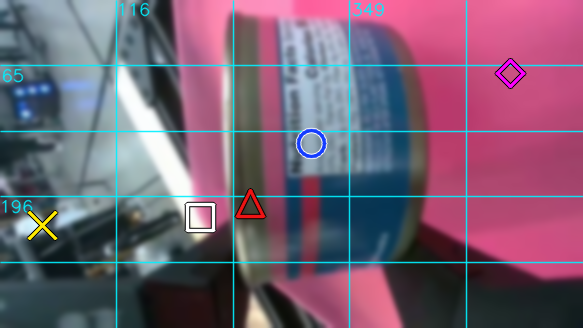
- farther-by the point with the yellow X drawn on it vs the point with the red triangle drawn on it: 379.0 centimeters
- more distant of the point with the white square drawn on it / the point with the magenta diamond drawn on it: the point with the white square drawn on it
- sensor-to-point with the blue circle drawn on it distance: 6.4 centimeters
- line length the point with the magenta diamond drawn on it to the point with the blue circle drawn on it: 9.5 centimeters
